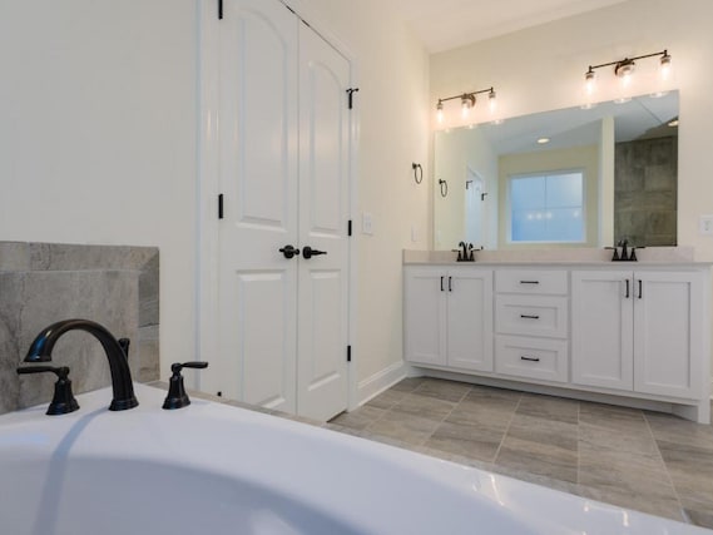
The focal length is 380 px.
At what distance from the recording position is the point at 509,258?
2867 mm

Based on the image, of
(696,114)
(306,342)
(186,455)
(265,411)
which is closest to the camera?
(186,455)

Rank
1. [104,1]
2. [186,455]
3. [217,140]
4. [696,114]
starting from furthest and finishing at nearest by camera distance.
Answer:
[696,114] → [217,140] → [104,1] → [186,455]

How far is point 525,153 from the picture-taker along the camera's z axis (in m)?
2.86

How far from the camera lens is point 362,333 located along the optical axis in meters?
2.33

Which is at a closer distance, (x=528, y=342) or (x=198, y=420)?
(x=198, y=420)

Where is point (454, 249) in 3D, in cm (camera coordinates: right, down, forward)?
(81, -14, 306)

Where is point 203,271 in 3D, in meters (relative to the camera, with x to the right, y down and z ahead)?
(-0.54, 0.01, 1.35)

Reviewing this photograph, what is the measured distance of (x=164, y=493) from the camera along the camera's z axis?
738 mm

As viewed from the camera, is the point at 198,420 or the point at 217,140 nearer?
the point at 198,420

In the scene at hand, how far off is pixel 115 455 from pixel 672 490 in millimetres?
1792

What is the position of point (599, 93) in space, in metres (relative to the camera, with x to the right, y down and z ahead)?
(1.70, -1.22, 2.57)

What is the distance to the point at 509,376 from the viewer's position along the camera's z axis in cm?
243

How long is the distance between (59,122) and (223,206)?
536 mm

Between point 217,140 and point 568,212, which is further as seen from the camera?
point 568,212

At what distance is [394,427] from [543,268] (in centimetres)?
133

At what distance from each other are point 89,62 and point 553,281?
2393mm

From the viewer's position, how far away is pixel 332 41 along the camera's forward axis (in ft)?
6.69

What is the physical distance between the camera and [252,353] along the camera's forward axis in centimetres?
158

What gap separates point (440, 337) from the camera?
2.67 metres

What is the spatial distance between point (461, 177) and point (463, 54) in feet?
3.24

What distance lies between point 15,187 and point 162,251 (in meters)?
0.39

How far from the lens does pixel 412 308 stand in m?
2.78
